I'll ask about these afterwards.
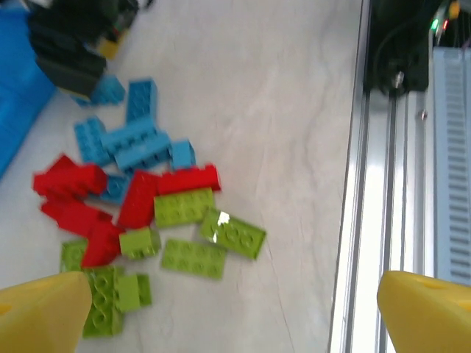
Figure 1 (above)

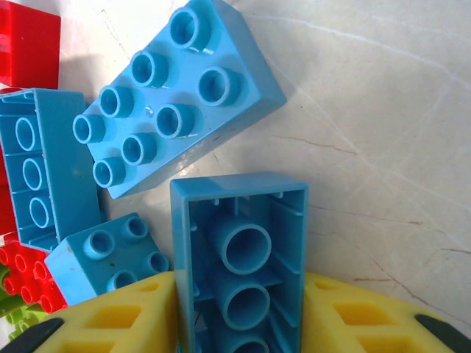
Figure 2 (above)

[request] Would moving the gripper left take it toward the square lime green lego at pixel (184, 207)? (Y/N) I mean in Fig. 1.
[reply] Y
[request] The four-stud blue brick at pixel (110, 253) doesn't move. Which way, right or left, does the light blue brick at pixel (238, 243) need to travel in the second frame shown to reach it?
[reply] Left
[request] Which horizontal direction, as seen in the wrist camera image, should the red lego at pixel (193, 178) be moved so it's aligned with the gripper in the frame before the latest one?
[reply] Right
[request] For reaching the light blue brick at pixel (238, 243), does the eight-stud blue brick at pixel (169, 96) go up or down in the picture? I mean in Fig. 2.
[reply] Down
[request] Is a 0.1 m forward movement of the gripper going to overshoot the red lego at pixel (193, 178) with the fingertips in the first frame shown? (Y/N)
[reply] N
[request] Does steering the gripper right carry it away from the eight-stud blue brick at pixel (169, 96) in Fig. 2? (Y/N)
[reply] Y
